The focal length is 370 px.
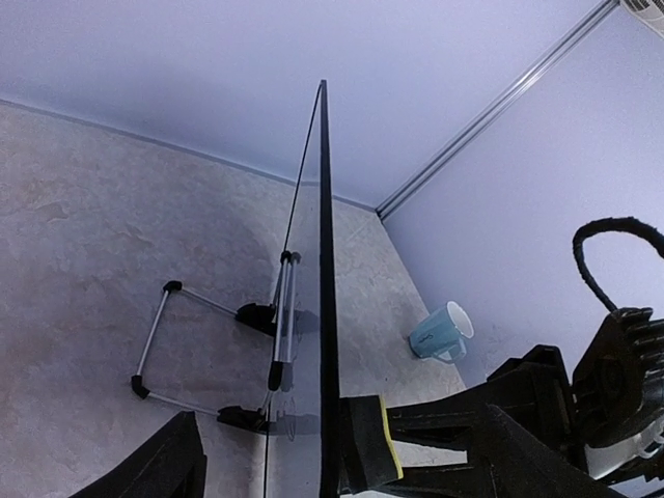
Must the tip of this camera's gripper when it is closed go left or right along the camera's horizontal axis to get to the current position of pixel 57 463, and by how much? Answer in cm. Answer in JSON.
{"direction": "left", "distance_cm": 23.9}

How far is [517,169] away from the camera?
80.9cm

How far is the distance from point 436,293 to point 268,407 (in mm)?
645

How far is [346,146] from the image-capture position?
2.632 ft

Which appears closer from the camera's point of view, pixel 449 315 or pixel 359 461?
pixel 359 461

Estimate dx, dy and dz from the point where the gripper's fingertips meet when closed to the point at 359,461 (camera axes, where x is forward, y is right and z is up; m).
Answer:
(0.020, 0.008, -0.024)

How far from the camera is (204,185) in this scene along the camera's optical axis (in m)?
0.588

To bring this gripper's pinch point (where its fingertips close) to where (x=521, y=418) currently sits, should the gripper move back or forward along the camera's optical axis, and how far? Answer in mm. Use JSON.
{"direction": "forward", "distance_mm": 45}

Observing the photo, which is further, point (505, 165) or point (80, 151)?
point (505, 165)

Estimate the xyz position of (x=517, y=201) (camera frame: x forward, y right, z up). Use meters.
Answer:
(0.803, 0.443, 0.115)

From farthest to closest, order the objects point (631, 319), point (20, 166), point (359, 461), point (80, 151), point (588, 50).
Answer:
point (588, 50) > point (80, 151) > point (20, 166) > point (359, 461) > point (631, 319)

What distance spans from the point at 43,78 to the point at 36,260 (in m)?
0.316

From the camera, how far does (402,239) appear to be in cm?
103.0

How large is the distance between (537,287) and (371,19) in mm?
660

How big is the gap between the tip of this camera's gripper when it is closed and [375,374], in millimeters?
516

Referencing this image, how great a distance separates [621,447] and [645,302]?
695mm

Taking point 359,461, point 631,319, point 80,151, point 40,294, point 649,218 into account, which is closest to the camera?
point 631,319

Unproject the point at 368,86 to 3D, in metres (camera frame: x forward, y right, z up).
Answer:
(0.681, 0.071, 0.325)

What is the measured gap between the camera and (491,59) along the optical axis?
71.5 centimetres

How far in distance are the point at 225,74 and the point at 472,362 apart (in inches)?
32.44

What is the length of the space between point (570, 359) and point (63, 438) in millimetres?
878

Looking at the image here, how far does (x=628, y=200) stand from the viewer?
609mm

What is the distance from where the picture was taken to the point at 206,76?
53.7cm

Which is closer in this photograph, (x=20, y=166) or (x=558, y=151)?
(x=20, y=166)

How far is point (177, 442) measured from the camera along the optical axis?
0.081 meters

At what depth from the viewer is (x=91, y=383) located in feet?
0.935

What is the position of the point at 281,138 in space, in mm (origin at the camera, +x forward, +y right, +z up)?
(714, -104, 225)
